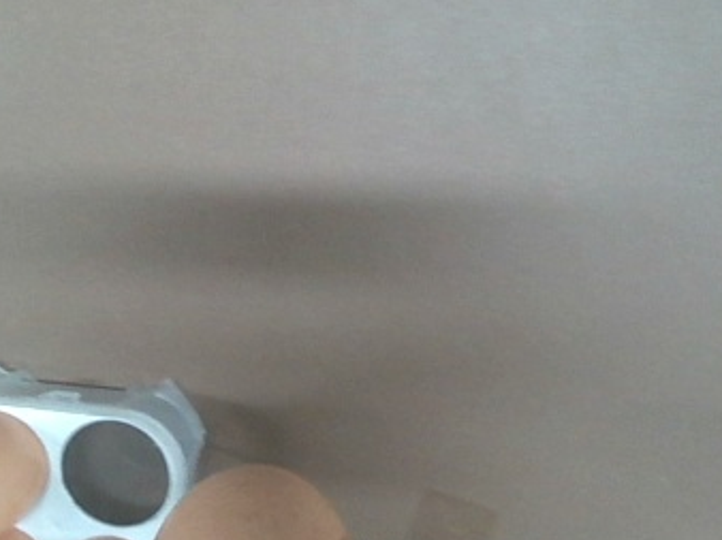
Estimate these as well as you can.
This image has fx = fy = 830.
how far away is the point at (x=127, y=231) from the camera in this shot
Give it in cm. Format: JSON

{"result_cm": 30.1}

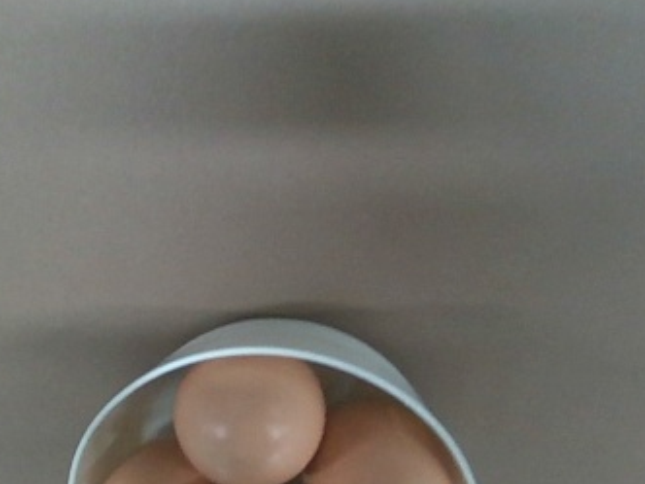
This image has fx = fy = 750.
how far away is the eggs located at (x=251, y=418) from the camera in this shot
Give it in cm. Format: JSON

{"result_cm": 19.0}

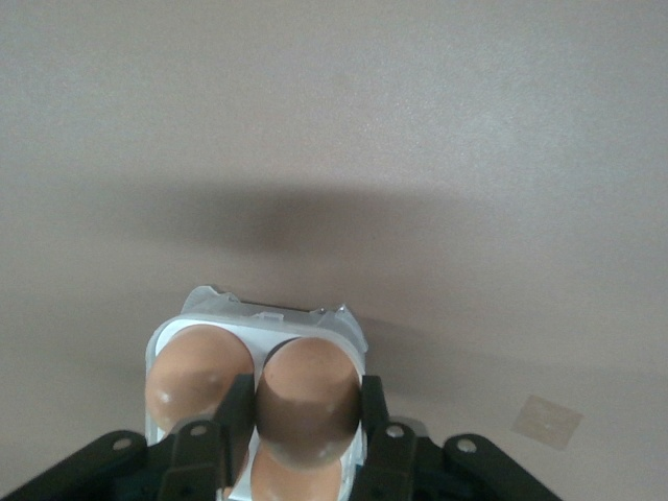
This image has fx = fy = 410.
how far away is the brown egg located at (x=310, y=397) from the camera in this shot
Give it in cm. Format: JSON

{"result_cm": 13.9}

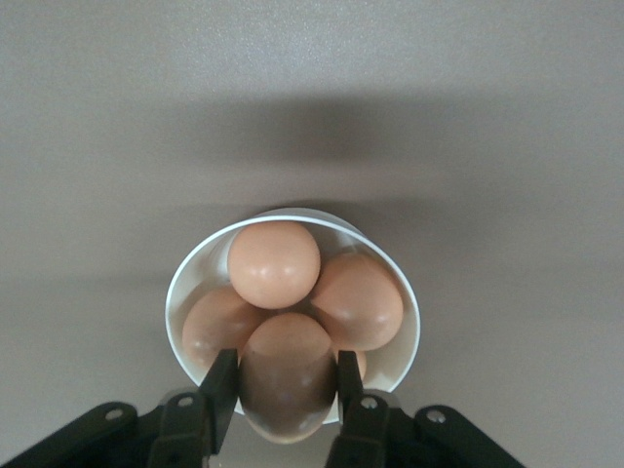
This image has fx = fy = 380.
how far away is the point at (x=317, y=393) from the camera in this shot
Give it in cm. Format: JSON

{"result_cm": 13.8}

